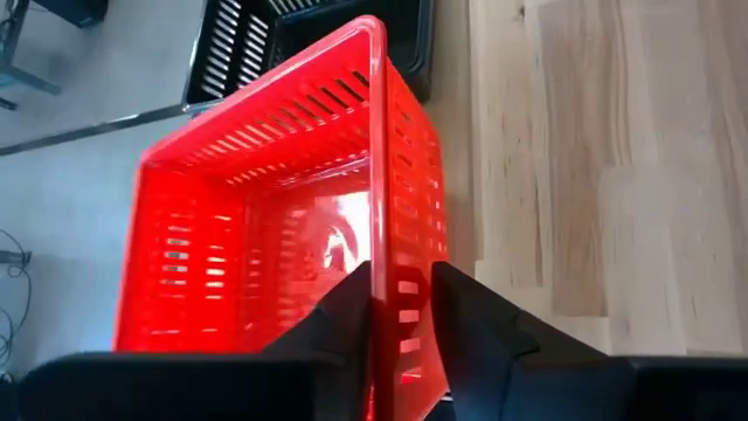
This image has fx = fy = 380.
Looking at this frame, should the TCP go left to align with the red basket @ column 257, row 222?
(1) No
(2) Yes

2

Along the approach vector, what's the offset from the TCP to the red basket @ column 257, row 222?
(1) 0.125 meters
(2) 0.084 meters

1

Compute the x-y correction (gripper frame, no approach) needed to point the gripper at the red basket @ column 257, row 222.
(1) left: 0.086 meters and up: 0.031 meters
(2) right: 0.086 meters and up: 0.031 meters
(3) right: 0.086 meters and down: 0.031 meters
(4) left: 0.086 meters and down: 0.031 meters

4

